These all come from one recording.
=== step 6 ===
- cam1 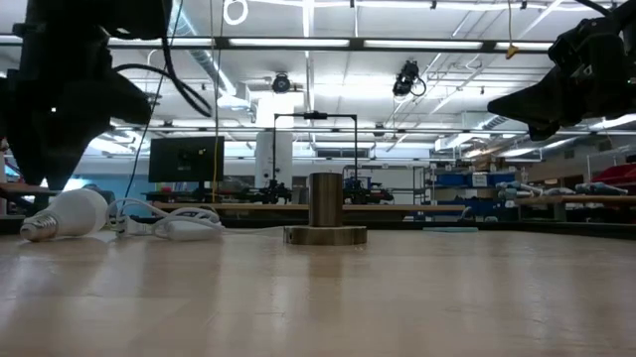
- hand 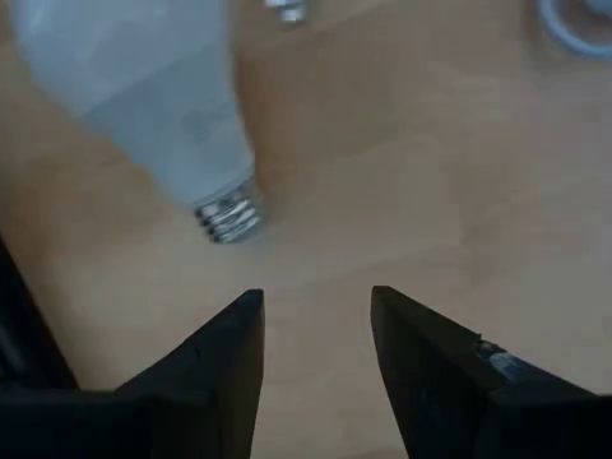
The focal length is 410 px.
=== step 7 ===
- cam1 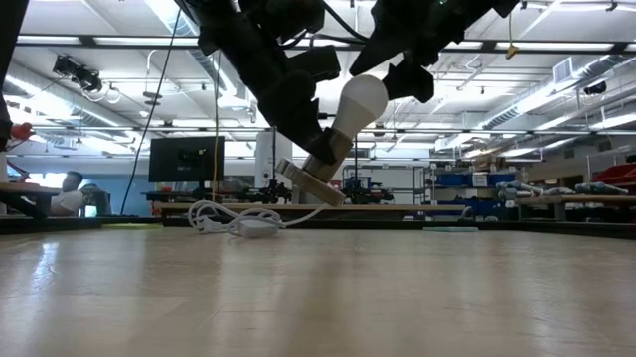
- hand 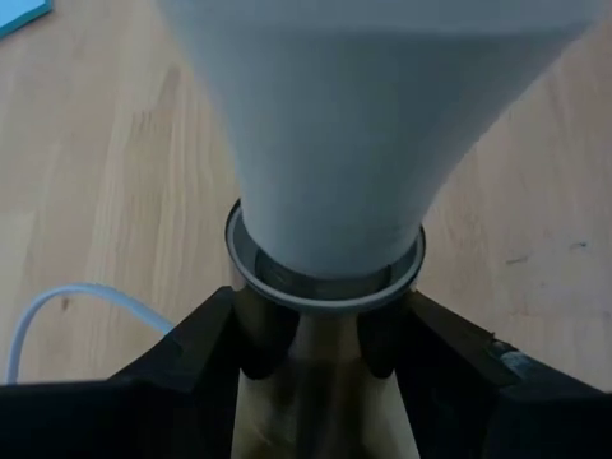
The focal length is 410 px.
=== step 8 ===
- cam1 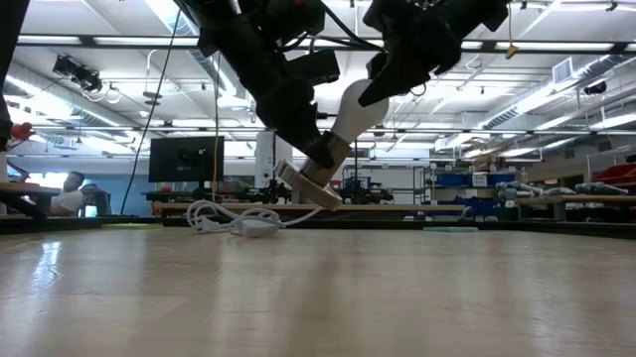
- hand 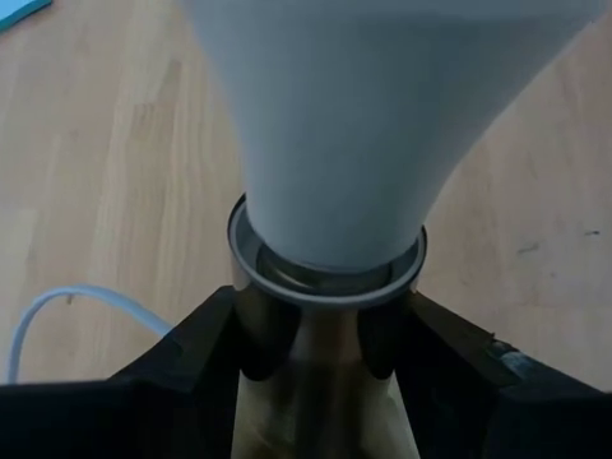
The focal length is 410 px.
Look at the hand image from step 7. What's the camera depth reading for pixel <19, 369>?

21.2 cm.

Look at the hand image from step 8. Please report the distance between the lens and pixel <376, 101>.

4.7 cm.

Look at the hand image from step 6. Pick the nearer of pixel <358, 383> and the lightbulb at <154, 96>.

The lightbulb at <154, 96>.

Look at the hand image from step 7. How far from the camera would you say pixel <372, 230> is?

6.3 cm.

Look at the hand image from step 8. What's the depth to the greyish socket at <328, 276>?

6.9 cm.

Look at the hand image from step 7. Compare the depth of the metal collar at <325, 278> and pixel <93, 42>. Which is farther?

Pixel <93, 42>.

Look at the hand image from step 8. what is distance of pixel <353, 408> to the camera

8.7 cm.

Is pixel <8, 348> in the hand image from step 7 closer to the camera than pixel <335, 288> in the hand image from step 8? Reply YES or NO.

NO.

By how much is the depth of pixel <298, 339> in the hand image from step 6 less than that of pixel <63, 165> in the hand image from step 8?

7.1 cm.

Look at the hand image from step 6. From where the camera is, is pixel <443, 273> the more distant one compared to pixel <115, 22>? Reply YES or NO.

YES.

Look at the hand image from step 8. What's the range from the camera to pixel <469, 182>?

20.3 cm.

